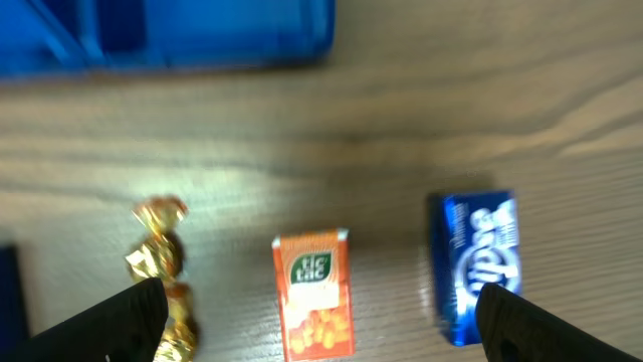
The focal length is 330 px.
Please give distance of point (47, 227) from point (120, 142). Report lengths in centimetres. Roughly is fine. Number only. 6
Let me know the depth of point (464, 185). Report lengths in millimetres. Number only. 187
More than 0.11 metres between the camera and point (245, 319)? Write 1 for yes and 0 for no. 1
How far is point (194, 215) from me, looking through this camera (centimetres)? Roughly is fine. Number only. 17
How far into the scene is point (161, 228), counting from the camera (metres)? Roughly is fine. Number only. 0.17
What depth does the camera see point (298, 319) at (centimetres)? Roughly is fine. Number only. 16
